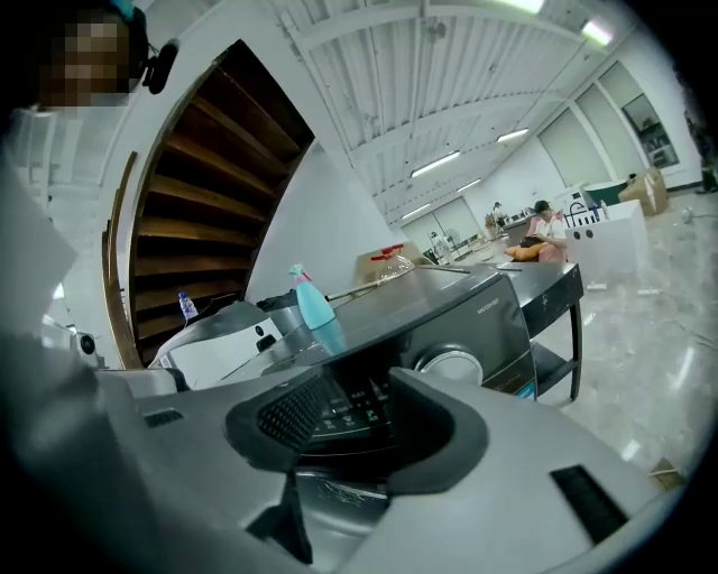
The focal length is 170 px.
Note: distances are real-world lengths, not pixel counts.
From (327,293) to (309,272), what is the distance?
0.28 metres

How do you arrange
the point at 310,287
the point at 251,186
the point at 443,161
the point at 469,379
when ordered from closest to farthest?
the point at 469,379 < the point at 310,287 < the point at 251,186 < the point at 443,161

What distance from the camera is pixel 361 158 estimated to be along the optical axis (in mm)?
2141

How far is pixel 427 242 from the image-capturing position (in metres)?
6.46

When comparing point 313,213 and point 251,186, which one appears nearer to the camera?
point 251,186

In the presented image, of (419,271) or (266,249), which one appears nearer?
(419,271)

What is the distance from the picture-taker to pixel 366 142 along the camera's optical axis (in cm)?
207.5

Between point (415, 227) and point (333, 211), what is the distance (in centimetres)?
559.7

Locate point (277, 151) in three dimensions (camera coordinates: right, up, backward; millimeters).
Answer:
(-813, 1328, -1342)

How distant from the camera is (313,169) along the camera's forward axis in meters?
1.62

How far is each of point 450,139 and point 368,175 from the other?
1.94 meters

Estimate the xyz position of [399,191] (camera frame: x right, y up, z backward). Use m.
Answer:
(1.142, 2.589, -4.284)

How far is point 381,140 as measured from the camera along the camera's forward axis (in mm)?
2057

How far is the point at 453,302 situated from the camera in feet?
0.49

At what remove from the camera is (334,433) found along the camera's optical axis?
166mm

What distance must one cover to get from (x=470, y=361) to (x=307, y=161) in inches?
85.33

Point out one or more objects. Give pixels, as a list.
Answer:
- washing machine (432, 294)

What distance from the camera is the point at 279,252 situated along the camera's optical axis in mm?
1728
